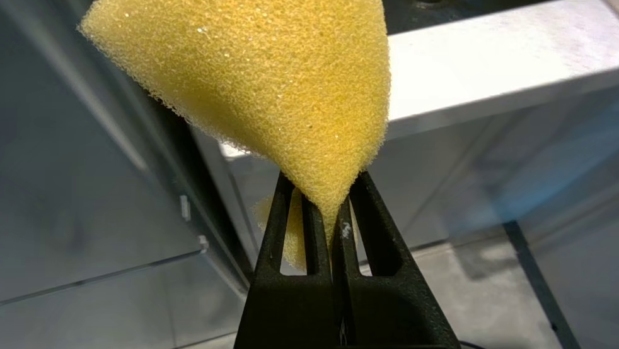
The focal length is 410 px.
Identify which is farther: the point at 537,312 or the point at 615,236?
the point at 537,312

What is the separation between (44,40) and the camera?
0.199 metres

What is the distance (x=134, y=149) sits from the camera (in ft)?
0.980

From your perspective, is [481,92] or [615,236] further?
[615,236]

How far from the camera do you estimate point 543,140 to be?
1.977 feet

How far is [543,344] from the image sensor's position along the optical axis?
1150mm

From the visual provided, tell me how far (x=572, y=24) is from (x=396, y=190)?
0.974ft

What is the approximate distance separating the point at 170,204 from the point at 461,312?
1.054 metres

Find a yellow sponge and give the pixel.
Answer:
[262, 53]

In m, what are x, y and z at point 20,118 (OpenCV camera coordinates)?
(-0.174, -0.033, 0.235)

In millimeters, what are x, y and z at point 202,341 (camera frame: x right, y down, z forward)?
(-283, 439, 1070)

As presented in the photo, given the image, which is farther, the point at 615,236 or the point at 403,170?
the point at 615,236

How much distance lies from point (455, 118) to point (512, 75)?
0.226 feet

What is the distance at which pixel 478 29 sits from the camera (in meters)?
0.444

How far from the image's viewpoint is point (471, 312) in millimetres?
1190

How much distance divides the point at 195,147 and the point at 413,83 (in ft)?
0.743

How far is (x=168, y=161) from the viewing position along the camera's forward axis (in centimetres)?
34.3

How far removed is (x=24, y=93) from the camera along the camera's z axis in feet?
0.725
